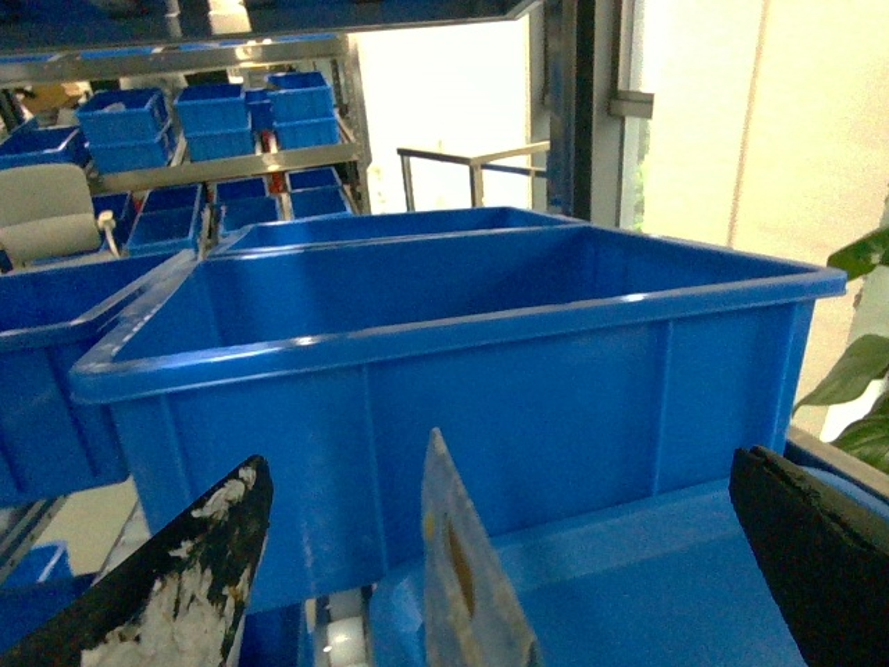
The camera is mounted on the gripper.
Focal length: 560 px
Along the gripper's pointing direction, the big blue bin at (613, 360) lies ahead of the fingertips by 220 mm.
Laterally, the big blue bin at (613, 360) lies away from the gripper tips by 91 mm right.
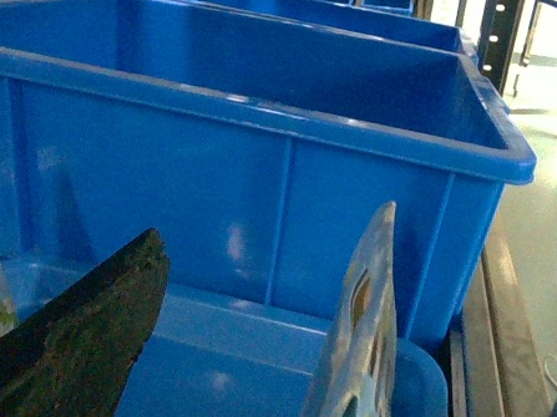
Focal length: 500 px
Along the gripper's pointing direction, the big blue bin at (112, 116) lies ahead of the fingertips by 204 mm.
Laterally, the big blue bin at (112, 116) lies away from the gripper tips by 150 mm left.
